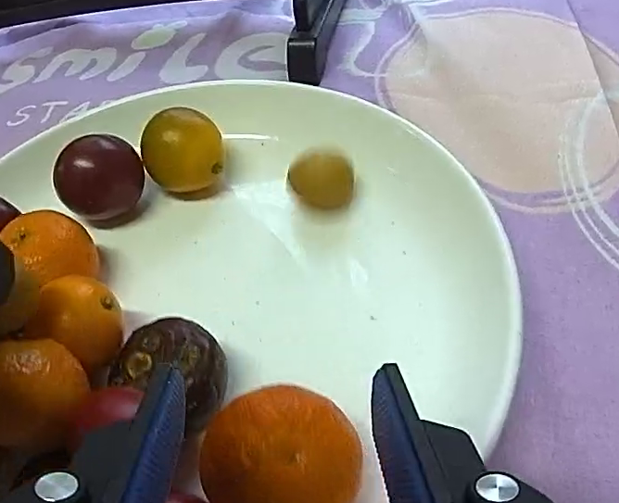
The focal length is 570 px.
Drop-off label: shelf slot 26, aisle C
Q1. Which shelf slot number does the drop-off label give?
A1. 26

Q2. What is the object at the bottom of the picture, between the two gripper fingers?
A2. a mandarin orange

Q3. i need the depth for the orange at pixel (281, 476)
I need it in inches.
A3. about 5.3 inches

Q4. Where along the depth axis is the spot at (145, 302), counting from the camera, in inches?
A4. about 8.7 inches

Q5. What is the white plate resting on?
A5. a purple patterned cloth

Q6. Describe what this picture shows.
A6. A robot gripper is positioned over a white plate holding mandarins and other small round fruits, on a purple cloth with white lettering.

